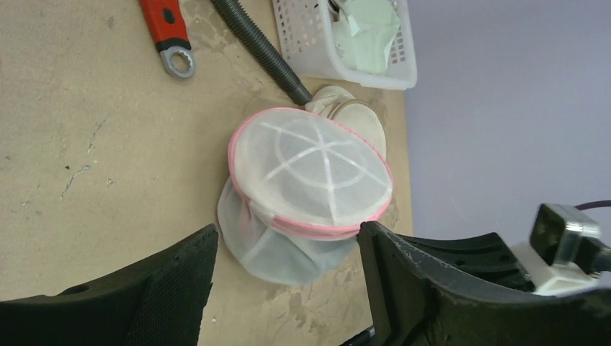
1. Give me the side offset to the black hose at (245, 29), measured from the fingertips.
Options: 6.6 cm to the right | 6.6 cm to the left
6.6 cm to the left
2. The gripper tips — how far from the laundry bag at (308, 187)?
Options: 16.9 cm | 37.5 cm | 11.3 cm | 25.2 cm
11.3 cm
3. lateral delta fingertips to the white basket at (310, 55)
[cm]
0.9 cm to the right.
4. Robot self-check: advance 64 cm in gripper direction; still short of the black hose at (245, 29)?
Options: Yes | No
No
5. What distance along the pointing axis separates the jaws from the white basket at (310, 55)?
Options: 46.5 cm | 27.0 cm
27.0 cm
